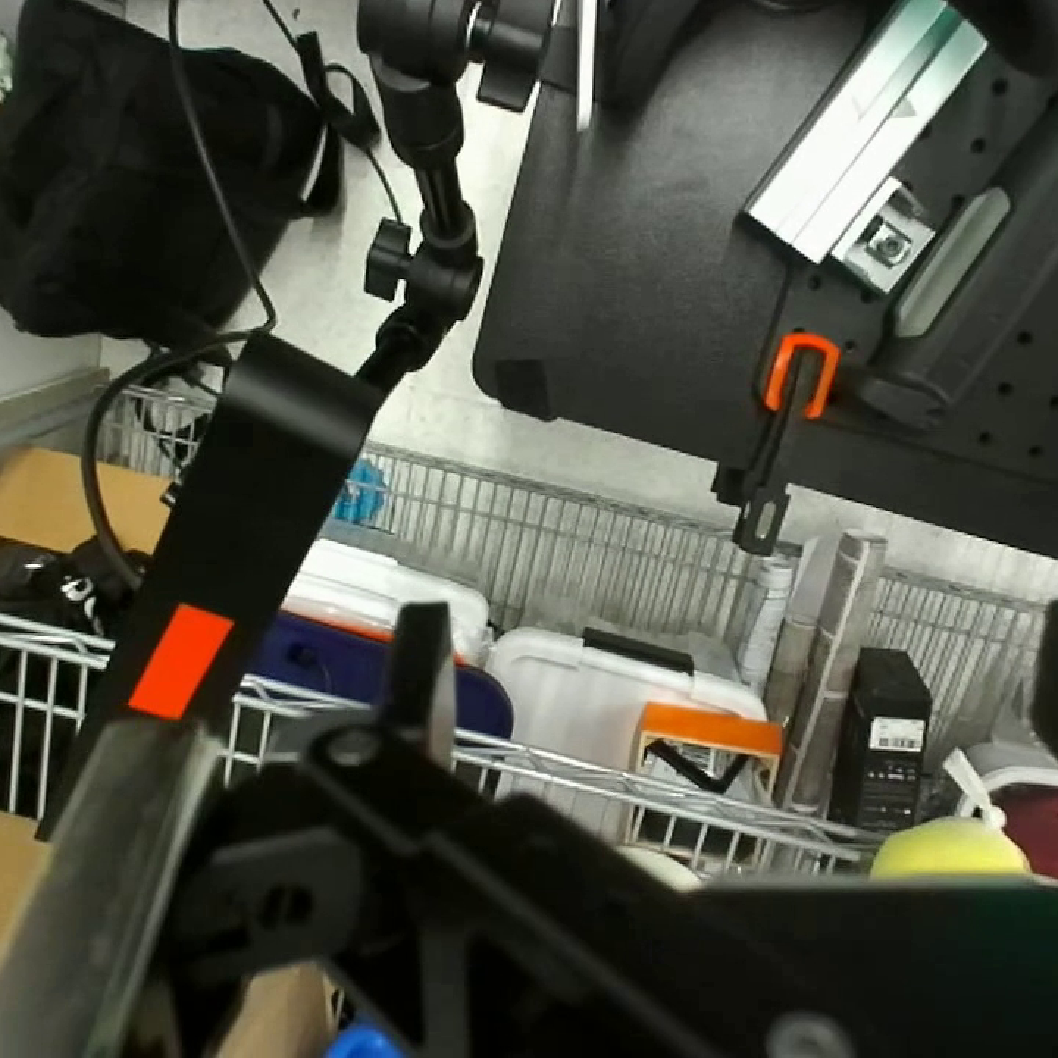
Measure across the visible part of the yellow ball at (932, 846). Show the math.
Actual span ≈ 7.3 cm
Opposite edges: (880, 848), (1015, 845)
Apparent span = √((1015 - 880)² + (848 - 845)²) = 135 px
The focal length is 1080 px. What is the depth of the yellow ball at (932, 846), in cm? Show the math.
Depth = focal length × actual span / apparent span = 1080 × 7.3 / 135 = 58.4 cm
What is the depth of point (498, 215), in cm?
129.2
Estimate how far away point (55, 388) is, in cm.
128.3
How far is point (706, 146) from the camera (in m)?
0.515
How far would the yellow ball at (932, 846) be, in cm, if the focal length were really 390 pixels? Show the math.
Depth = focal length × actual span / apparent span = 390 × 7.3 / 135 = 21.1 cm
